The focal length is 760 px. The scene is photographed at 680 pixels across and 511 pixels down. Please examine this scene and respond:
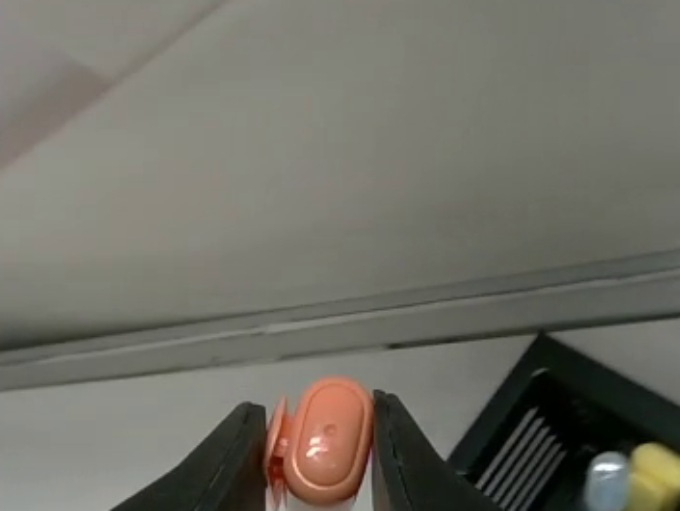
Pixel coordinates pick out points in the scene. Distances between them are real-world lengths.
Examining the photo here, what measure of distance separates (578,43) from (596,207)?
0.139m

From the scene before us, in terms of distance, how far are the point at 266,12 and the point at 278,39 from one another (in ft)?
0.050

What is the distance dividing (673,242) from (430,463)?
0.414 metres

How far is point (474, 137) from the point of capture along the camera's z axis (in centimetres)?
38.4

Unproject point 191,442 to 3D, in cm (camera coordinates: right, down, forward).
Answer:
(-10.7, 13.5, 54.3)

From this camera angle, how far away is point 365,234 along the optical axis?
0.477 meters

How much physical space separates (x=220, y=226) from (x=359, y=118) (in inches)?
5.65

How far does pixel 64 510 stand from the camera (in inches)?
22.15

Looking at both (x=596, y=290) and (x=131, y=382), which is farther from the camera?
(x=131, y=382)

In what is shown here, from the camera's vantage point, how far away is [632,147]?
385 millimetres

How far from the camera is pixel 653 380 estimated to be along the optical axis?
41.9cm

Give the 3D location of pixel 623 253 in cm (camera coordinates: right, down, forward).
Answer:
(18.0, -0.1, 48.2)

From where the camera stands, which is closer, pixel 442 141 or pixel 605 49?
pixel 605 49

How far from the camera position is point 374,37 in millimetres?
326

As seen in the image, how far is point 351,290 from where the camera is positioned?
55.1cm

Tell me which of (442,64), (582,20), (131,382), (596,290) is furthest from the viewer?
(131,382)

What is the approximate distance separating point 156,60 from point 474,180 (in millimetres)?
176

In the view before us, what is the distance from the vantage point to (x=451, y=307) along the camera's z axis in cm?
51.6

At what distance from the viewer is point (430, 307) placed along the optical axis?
0.524m

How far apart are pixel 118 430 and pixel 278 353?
142mm

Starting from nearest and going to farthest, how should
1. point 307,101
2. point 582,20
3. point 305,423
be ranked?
point 305,423
point 582,20
point 307,101

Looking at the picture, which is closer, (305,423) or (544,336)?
(305,423)

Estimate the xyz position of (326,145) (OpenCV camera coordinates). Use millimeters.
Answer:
(-7, -56, 398)
